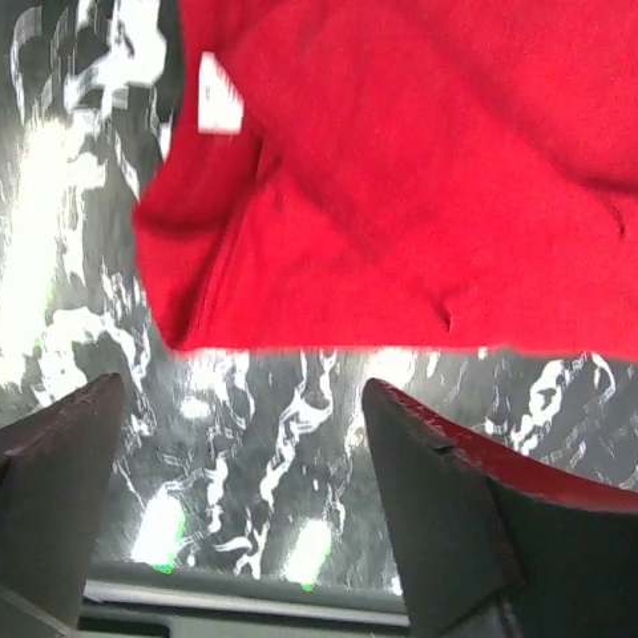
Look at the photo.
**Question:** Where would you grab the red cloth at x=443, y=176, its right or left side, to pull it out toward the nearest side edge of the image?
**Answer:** right

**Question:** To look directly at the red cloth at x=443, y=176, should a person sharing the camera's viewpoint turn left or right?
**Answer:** right

